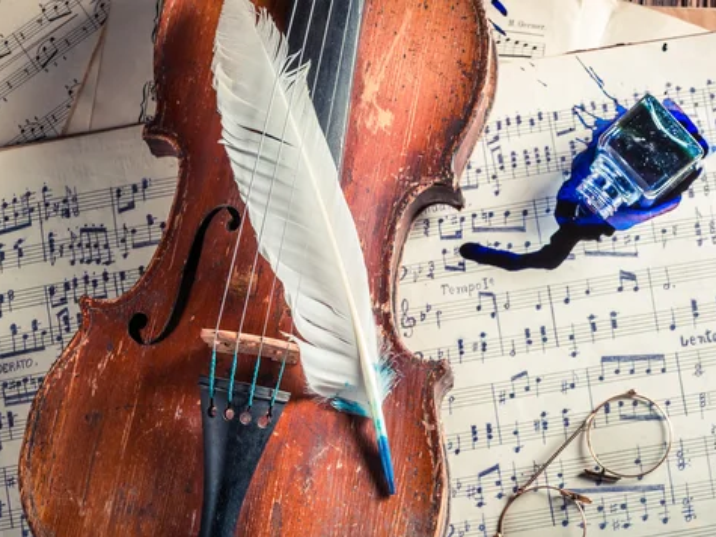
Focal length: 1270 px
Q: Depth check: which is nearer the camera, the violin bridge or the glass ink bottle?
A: the violin bridge
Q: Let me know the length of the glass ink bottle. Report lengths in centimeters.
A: 6.5 centimeters
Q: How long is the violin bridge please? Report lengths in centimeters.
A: 4.3 centimeters
